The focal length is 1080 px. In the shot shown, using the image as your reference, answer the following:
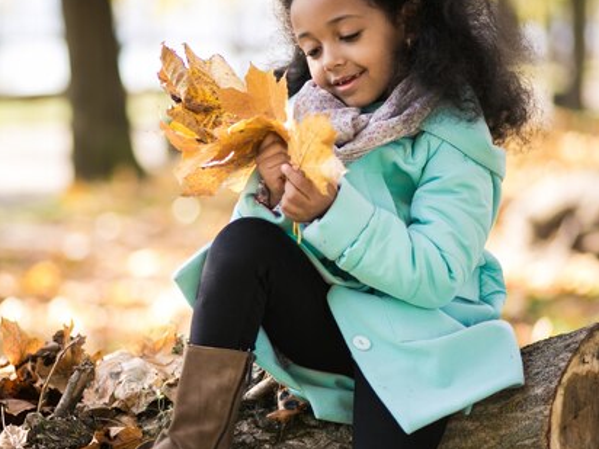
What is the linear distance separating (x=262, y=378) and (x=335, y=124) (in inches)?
31.3

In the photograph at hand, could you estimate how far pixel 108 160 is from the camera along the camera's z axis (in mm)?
10719

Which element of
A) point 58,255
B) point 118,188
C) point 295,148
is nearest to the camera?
point 295,148

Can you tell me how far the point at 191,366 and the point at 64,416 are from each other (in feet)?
1.48

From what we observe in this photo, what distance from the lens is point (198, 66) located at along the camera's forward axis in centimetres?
256

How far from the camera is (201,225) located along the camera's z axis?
30.1ft

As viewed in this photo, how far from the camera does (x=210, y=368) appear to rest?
2.52 m

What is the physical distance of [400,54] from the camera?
2.87m

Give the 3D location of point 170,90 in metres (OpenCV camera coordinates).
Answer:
(-0.31, -0.33, 2.63)

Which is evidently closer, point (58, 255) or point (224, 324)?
point (224, 324)

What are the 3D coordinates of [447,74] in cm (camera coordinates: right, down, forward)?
(38, -38, 278)

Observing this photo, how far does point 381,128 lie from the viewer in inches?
106

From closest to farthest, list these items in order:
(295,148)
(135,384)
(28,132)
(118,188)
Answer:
(295,148)
(135,384)
(118,188)
(28,132)

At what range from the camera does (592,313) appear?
6685 mm

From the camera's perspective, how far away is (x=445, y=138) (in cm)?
272

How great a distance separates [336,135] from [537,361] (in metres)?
0.78

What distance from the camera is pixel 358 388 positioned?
2.63m

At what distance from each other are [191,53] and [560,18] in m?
41.2

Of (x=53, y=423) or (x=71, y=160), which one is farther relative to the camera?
(x=71, y=160)

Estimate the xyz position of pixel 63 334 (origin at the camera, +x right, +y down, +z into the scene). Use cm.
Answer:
(-68, 32, 307)

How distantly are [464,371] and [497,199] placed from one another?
1.70ft

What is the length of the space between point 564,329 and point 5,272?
12.0 feet

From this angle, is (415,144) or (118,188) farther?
(118,188)
